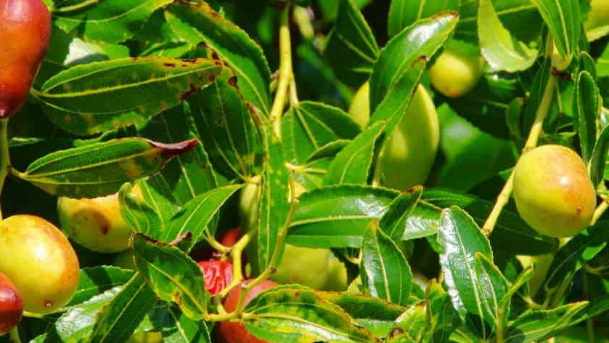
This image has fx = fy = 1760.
Prompt: Guess how far the green stem at x=282, y=69 is from the lens.
(A) 1055 mm (B) 273 mm (C) 537 mm
Response: (C) 537 mm

Prompt: Let me know the depth of the green leaf at x=121, y=91.
(A) 466 mm (B) 924 mm (C) 1833 mm
Response: (A) 466 mm

Prompt: Would you say the unripe green fruit at x=404, y=139 sits under 400 mm away from the camera?
(A) Yes (B) No
Response: (B) No

Prompt: Which is further into the scene, the surface at x=98, y=101 or the surface at x=303, y=35?
(A) the surface at x=303, y=35 (B) the surface at x=98, y=101
Response: (A) the surface at x=303, y=35

